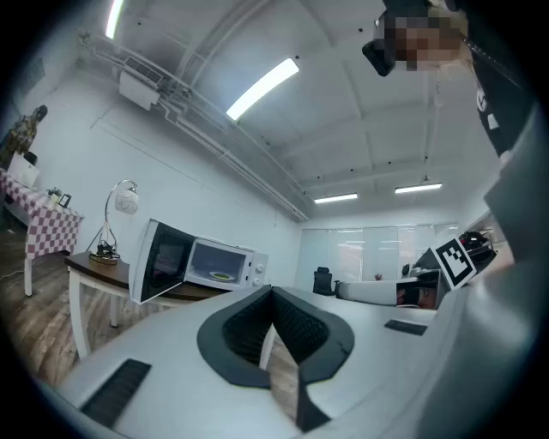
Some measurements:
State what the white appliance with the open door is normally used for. Heating food
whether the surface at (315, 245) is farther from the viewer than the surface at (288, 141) Yes.
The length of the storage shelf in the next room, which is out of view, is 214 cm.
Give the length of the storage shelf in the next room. 214 cm
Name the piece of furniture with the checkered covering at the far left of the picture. A table
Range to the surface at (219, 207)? 9 feet.
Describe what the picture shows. A fisheye view from a gripper shows a white room with an open microwave and a lamp on a wooden-topped table, a checkered tablecloth on the left, and an office area in the background.
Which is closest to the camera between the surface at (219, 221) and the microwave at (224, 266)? The microwave at (224, 266).
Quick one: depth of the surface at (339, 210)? 14 feet.
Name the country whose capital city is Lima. Peru
